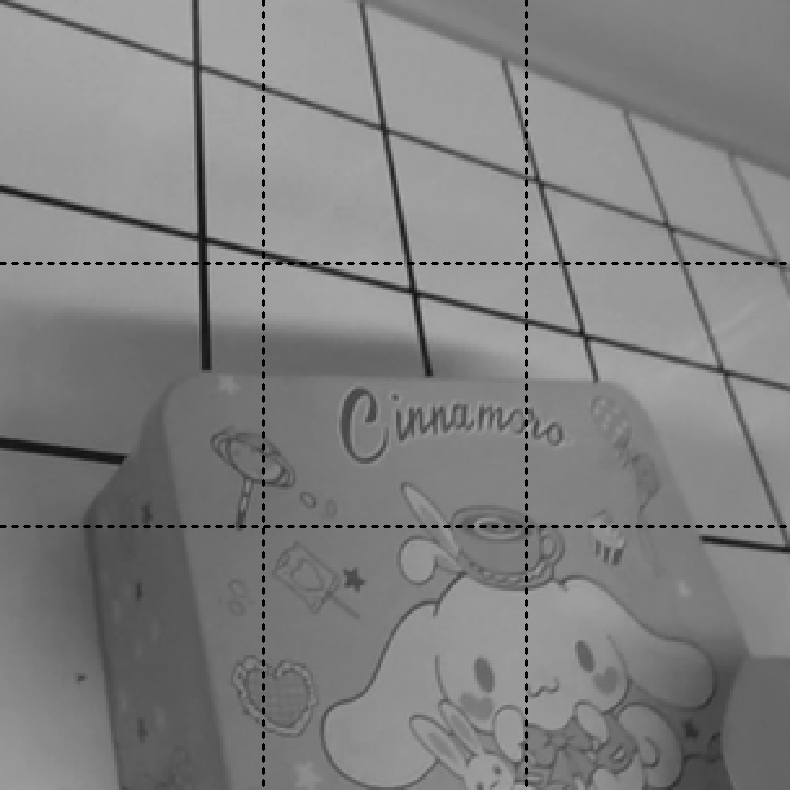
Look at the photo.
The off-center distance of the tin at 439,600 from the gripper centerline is 3.8 cm right.
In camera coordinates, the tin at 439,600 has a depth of 21.9 cm.
